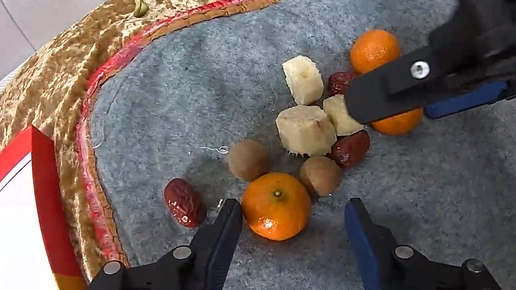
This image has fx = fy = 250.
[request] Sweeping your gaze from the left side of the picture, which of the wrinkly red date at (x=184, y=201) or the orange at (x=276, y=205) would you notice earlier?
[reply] the wrinkly red date
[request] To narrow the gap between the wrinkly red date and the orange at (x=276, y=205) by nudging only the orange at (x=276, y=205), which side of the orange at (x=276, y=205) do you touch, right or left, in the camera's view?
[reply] right
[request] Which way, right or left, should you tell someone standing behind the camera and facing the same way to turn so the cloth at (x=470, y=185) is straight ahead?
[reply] right
